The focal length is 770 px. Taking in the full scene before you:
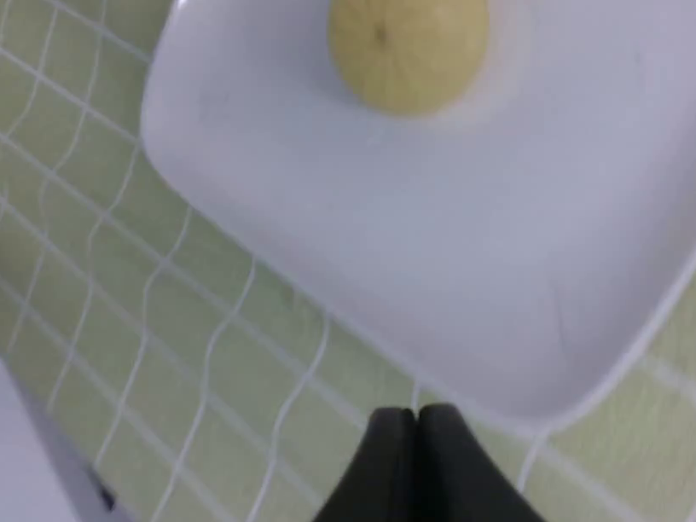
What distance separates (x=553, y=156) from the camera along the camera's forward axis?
0.848 ft

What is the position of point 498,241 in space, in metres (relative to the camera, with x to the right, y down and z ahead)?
(0.053, -0.007, 0.271)

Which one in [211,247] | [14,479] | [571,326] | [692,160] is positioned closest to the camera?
[692,160]

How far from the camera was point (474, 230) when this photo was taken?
0.910ft

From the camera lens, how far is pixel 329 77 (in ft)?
1.050

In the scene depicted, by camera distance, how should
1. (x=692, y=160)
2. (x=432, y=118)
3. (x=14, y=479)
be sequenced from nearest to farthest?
1. (x=692, y=160)
2. (x=432, y=118)
3. (x=14, y=479)

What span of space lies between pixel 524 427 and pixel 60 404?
11.22 inches

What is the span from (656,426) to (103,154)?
31.2cm

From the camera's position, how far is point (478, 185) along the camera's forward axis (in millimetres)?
277

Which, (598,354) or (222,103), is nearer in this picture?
(598,354)

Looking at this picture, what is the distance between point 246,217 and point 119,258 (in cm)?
10.5

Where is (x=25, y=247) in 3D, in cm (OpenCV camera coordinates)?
(-19.0, -0.8, 46.8)

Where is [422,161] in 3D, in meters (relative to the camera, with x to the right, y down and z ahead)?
(0.028, -0.038, 0.292)

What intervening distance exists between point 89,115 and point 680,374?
332 mm

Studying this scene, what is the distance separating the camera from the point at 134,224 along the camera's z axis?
40.6 cm

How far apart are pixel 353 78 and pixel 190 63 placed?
0.116 meters

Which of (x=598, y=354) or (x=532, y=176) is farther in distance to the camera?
(x=532, y=176)

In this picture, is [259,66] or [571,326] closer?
[571,326]

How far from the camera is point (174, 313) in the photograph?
384 mm

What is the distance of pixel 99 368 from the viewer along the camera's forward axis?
0.421 m

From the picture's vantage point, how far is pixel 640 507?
244mm

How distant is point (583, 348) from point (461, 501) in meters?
0.167

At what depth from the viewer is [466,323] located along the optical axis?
277 mm
